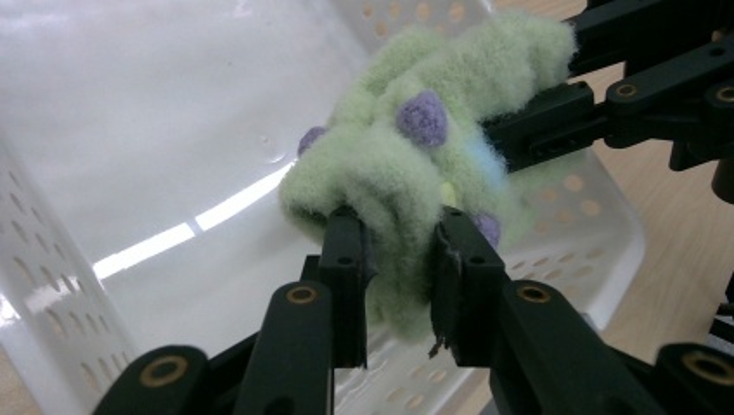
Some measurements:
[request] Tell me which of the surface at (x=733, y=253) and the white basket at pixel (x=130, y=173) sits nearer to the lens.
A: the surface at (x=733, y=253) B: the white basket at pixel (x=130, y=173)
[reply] B
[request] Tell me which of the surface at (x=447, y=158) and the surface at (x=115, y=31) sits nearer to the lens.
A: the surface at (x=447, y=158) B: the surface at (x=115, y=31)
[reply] A
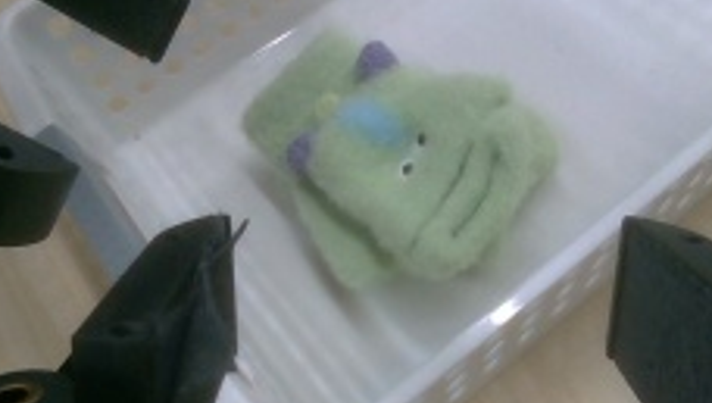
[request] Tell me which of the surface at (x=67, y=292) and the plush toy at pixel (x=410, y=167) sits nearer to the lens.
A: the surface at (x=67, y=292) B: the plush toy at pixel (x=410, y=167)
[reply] B
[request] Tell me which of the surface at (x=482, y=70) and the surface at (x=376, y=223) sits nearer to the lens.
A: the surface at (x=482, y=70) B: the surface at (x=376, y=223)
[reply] B
